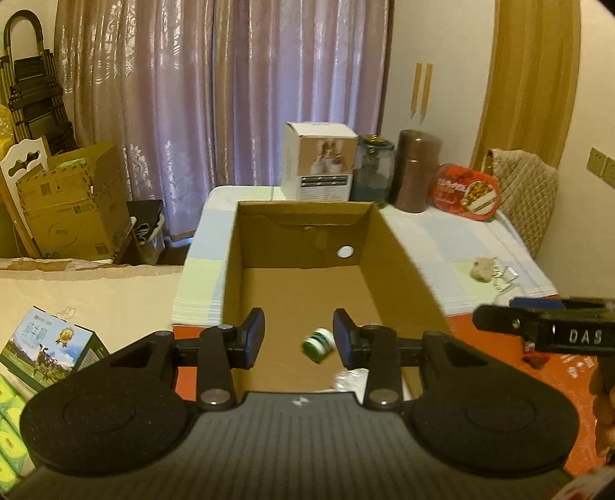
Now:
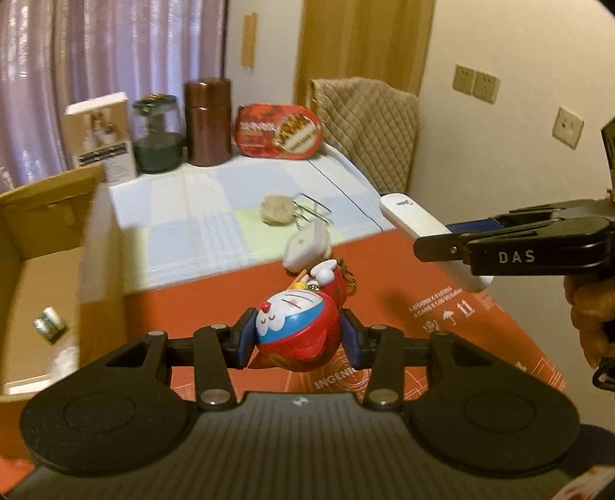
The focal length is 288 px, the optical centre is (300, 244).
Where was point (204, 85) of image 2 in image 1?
[418, 140]
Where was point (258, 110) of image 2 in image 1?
[454, 171]
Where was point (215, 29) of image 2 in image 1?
[377, 65]
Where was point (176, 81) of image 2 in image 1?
[337, 111]
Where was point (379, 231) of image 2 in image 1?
[542, 296]
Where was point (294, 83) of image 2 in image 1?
[474, 147]
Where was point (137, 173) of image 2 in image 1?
hidden
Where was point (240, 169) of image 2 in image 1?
[440, 221]
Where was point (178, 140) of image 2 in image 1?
[389, 184]
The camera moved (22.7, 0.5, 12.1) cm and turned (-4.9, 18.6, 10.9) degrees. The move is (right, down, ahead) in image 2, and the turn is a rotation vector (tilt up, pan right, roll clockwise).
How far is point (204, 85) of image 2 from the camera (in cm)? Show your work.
In image 1: (418, 140)
Lens distortion: too large to triangulate
Estimated depth ≈ 50.4 cm
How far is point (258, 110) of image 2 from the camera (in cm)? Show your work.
In image 1: (454, 171)
Lens distortion: too large to triangulate
Estimated depth ≈ 61.2 cm
